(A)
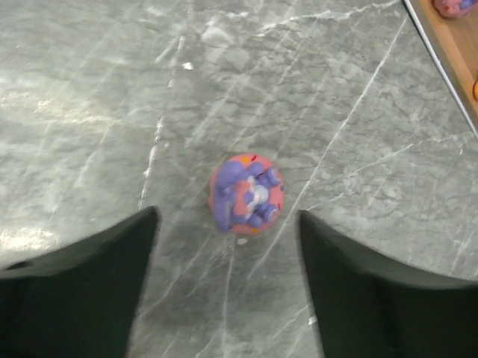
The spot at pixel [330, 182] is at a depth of 270 mm.
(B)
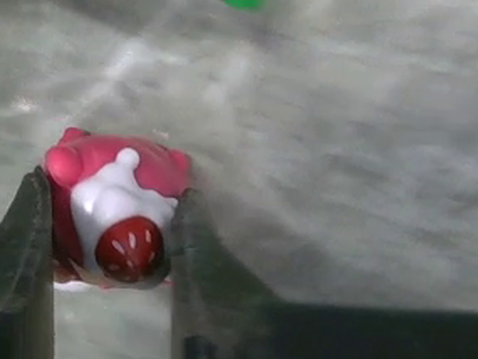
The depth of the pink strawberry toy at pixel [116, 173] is 140 mm.
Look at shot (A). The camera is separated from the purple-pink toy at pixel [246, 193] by 187 mm.
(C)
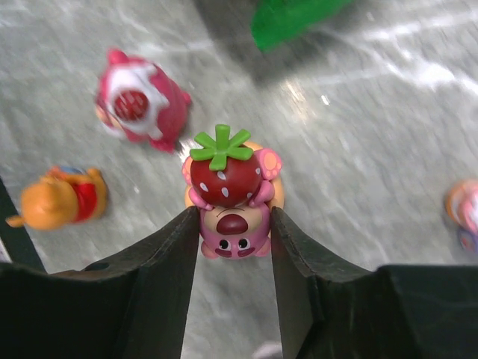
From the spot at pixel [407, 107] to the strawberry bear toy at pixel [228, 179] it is 112 mm.
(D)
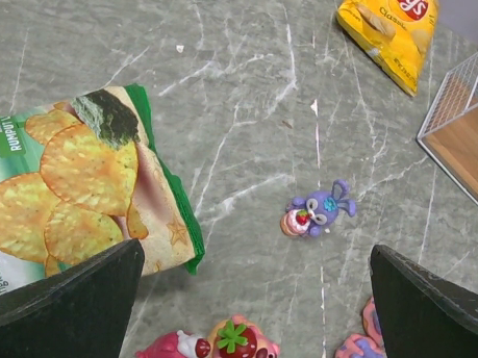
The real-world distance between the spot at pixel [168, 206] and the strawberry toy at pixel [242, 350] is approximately 125 mm.
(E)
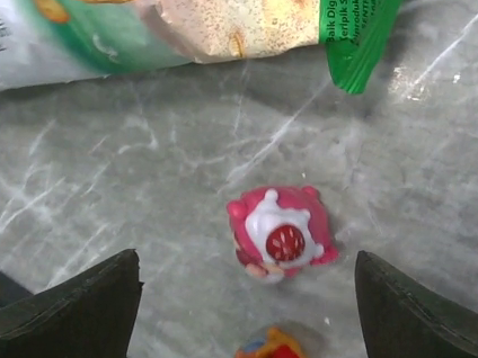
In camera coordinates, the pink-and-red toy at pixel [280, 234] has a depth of 148 mm.
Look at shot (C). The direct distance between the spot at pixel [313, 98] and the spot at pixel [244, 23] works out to 57 mm.
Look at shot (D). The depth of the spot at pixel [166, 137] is 409 mm.
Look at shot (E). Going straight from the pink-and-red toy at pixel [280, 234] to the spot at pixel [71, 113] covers 159 mm.
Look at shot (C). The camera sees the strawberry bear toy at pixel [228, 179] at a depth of 116 mm.
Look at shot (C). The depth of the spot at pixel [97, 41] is 174 mm.
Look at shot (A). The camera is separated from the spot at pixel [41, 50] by 183 mm.
